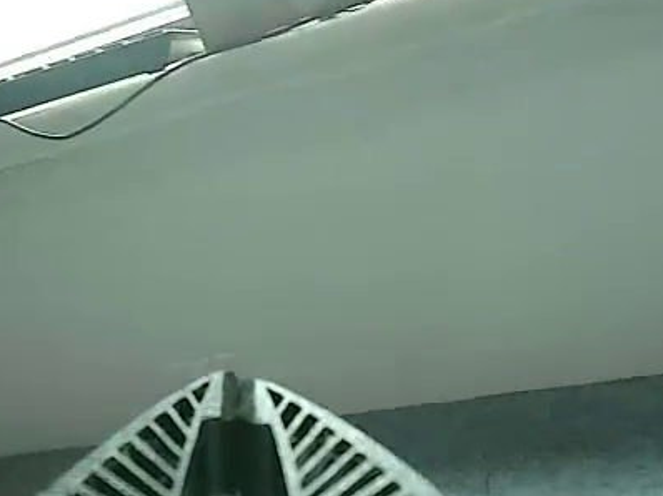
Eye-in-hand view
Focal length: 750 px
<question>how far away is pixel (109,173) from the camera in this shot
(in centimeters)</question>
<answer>51.2 cm</answer>
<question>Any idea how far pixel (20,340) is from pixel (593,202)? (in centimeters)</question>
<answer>43.4 cm</answer>
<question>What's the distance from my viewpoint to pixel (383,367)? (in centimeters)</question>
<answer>52.3 cm</answer>
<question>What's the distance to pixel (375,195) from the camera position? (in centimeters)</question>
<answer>47.7 cm</answer>
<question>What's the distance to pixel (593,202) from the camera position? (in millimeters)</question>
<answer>451 mm</answer>
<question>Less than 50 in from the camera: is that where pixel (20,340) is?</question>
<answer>yes</answer>
